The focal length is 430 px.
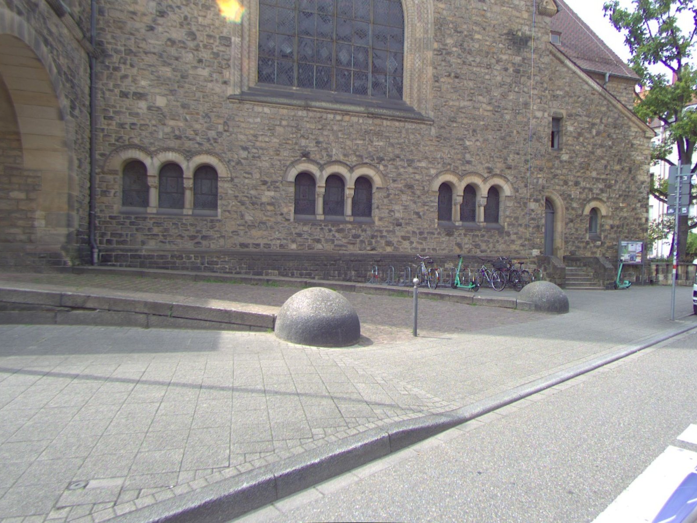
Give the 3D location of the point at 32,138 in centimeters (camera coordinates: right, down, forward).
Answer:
(-793, -298, 1102)

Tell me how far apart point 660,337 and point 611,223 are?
42.8 ft

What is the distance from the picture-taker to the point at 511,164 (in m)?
16.4

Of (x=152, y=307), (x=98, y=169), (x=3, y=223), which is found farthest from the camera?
(x=98, y=169)

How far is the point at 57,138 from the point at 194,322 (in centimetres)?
779

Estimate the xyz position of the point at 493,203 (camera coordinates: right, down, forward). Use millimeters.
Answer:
(5703, -2187, 16871)

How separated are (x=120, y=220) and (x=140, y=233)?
0.67 m

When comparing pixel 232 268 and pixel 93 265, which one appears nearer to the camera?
pixel 93 265

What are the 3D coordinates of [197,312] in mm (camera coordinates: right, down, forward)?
(-2301, 748, 6686)

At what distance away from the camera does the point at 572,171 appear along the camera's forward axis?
1842cm

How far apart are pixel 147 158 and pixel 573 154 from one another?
16705 millimetres

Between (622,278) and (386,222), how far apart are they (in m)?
9.80

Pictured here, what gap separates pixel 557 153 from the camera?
18.2 metres

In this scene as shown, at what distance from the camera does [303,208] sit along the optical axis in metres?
15.0

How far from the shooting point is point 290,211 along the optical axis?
1447cm

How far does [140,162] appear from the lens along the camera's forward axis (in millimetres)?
13661

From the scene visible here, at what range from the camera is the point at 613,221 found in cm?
1909

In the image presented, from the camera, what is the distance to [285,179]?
14377 millimetres

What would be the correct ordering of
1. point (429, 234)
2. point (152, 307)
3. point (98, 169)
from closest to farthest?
point (152, 307), point (98, 169), point (429, 234)

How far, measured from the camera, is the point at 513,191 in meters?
16.6

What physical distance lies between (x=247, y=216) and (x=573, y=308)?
994 centimetres

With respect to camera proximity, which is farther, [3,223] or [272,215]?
[272,215]

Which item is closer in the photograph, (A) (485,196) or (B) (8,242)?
(B) (8,242)
